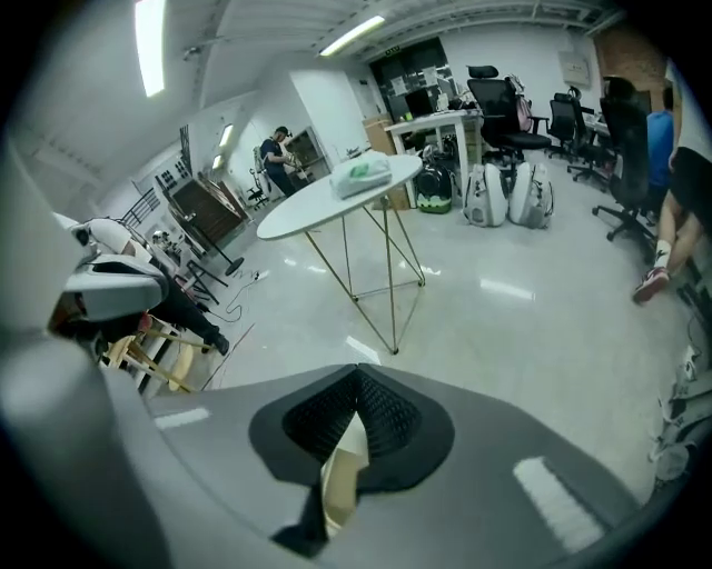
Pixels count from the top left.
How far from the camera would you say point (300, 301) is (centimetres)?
Close to 118.2 cm.
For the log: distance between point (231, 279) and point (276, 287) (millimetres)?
Around 1285 mm.
